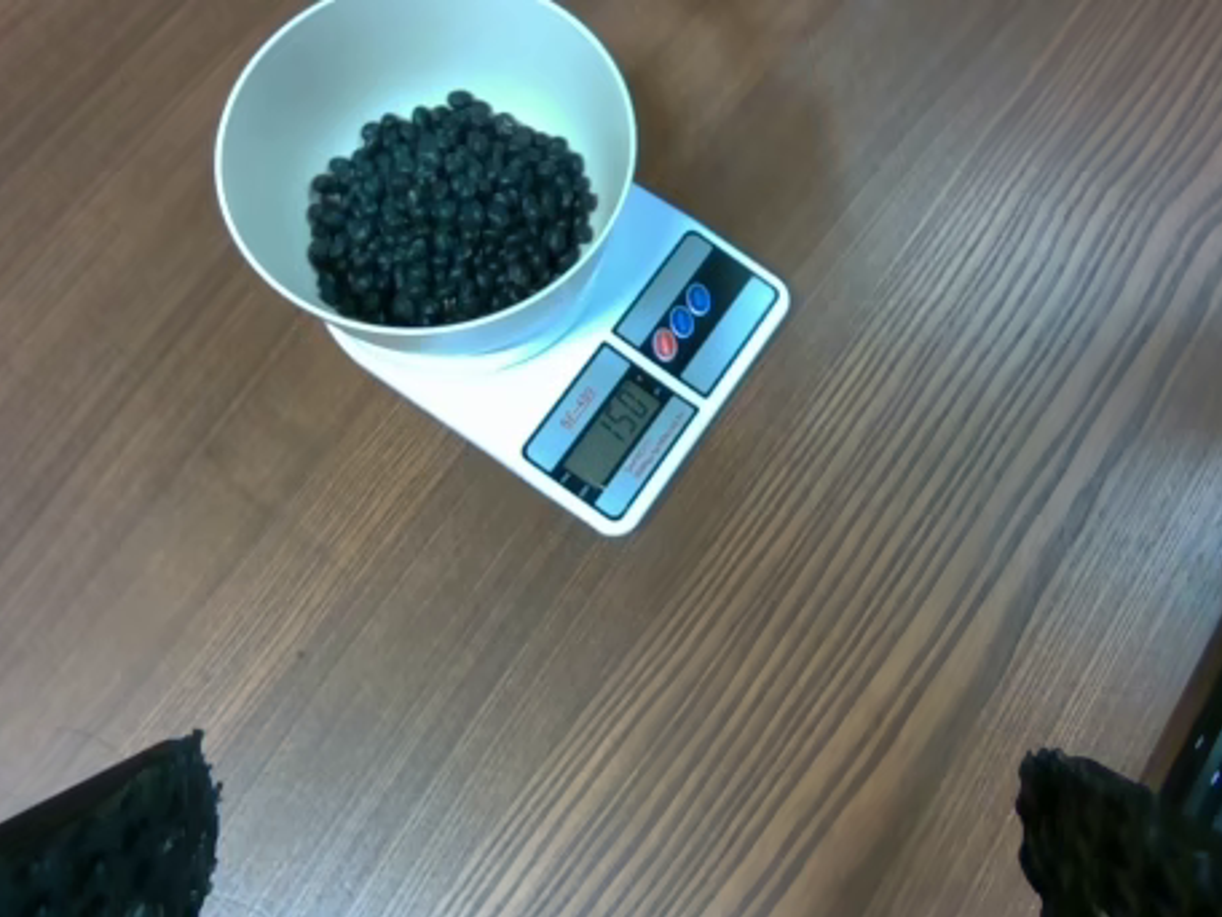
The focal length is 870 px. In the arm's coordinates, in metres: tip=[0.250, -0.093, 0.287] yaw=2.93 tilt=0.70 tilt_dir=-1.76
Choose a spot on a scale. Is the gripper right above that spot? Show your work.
Scale: at (590, 406)
Where the gripper would land: (649, 726)
Error right in the picture ≈ -0.029 m
Error up in the picture ≈ 0.143 m
Picture right, in the arm's axes = (cos(yaw), sin(yaw)) = (cos(2.93), sin(2.93)) = (-0.978, 0.210)
Picture up, in the arm's axes = (-sin(yaw), cos(yaw)) = (-0.210, -0.978)
Move = error right · picture right + error up · picture up = -0.029 · (-0.978, 0.210) + 0.143 · (-0.210, -0.978) = (-0.002, -0.146) m
New position = tip + move = (0.250, -0.093) + (-0.002, -0.146) = (0.248, -0.239) m
Length of the move = √((-0.002)² + (-0.146)²) = 0.146 m
Lined up (within 0.02 m)? 0.146 ≥ 0.02, so no
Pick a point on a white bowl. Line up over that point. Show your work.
White bowl: at (371, 57)
Where the gripper would land: (649, 726)
Error right in the picture ≈ -0.126 m
Error up in the picture ≈ 0.289 m
Picture right, in the arm's axes = (cos(yaw), sin(yaw)) = (cos(2.93), sin(2.93)) = (-0.978, 0.210)
Picture up, in the arm's axes = (-sin(yaw), cos(yaw)) = (-0.210, -0.978)
Move = error right · picture right + error up · picture up = -0.126 · (-0.978, 0.210) + 0.289 · (-0.210, -0.978) = (0.063, -0.309) m
New position = tip + move = (0.250, -0.093) + (0.063, -0.309) = (0.313, -0.402) m
Length of the move = √(0.063² + (-0.309)²) = 0.315 m
Lined up before the move (within 0.02 m)? 0.315 ≥ 0.02, so no
